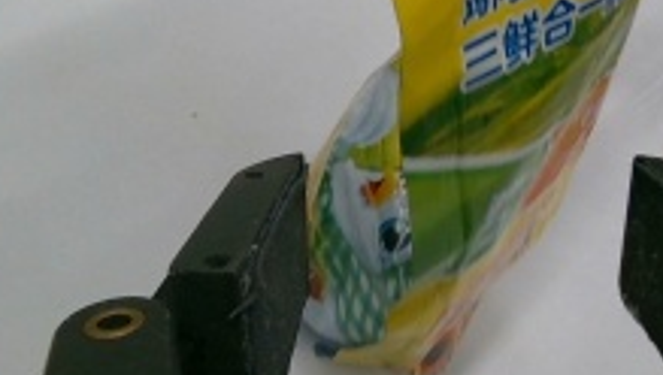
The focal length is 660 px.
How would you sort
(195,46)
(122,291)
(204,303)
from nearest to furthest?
(204,303)
(122,291)
(195,46)

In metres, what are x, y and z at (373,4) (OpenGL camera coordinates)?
(0.022, 0.090, -0.324)

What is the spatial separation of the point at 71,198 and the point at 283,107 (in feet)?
0.291

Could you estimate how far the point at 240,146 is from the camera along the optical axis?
0.264 meters

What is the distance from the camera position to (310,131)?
27.5cm

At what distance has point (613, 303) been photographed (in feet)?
0.857

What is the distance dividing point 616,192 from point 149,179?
8.00 inches

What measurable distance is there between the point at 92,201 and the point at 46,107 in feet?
0.144

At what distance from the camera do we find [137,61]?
0.275m

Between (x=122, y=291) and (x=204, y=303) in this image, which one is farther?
(x=122, y=291)

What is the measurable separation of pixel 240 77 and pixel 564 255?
15.6 centimetres

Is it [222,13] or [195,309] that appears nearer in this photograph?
[195,309]

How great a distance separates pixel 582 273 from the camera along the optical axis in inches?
10.47

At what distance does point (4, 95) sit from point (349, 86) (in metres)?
0.134

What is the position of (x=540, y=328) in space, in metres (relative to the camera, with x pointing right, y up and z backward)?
(0.082, -0.055, -0.249)

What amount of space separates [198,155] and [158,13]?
0.245 ft

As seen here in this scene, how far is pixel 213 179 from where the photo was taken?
254 mm

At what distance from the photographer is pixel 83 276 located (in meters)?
0.225

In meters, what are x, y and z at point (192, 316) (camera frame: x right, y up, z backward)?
(-0.015, -0.014, -0.075)

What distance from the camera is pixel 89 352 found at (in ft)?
0.221

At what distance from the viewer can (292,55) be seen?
0.295 m

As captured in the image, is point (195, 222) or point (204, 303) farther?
point (195, 222)

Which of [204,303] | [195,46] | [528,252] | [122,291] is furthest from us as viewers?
[195,46]
